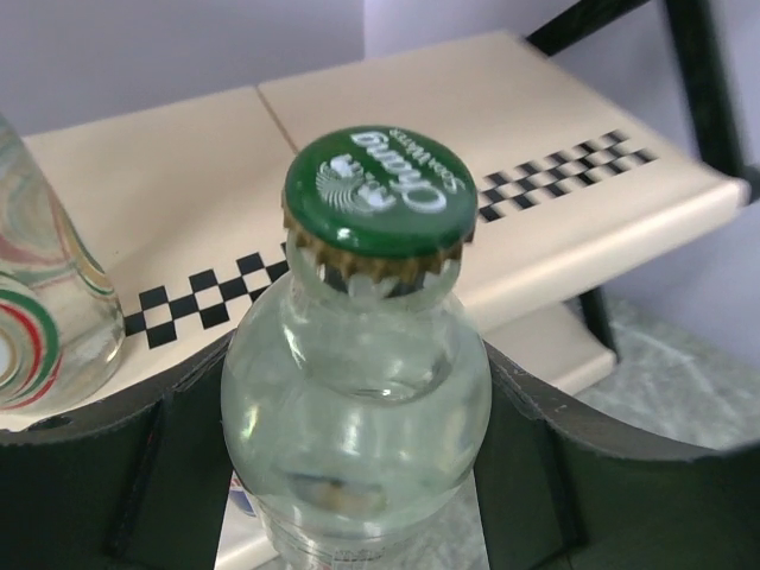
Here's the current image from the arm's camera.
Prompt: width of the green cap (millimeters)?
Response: 32 millimeters

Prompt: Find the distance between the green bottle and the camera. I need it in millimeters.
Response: 92 millimeters

